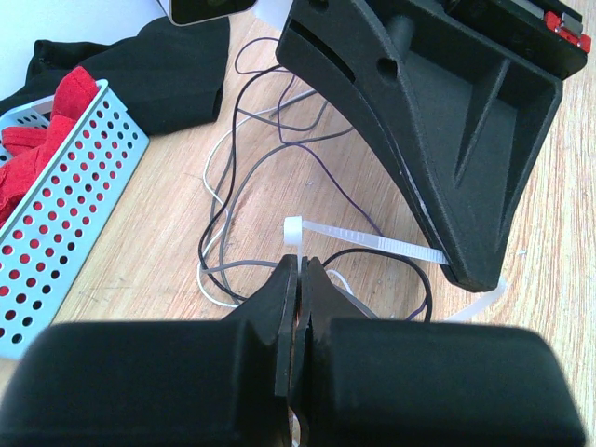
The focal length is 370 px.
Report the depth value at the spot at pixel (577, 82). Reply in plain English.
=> The spot at pixel (577, 82) is at a depth of 253 millimetres.
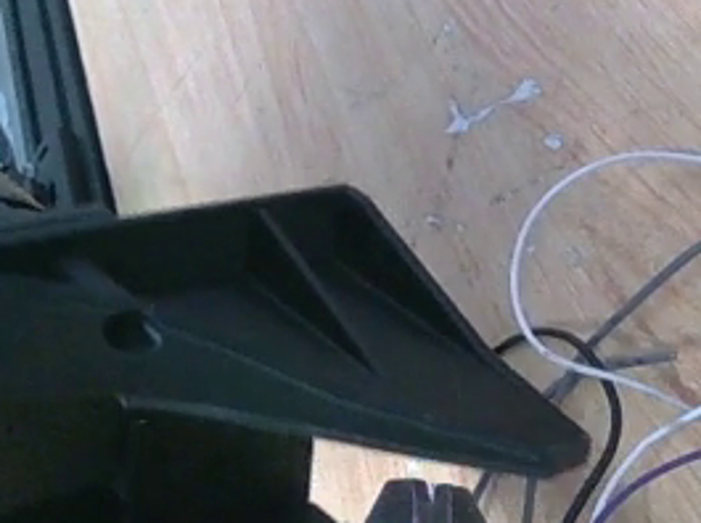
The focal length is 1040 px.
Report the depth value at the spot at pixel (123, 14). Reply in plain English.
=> The spot at pixel (123, 14) is at a depth of 611 millimetres.
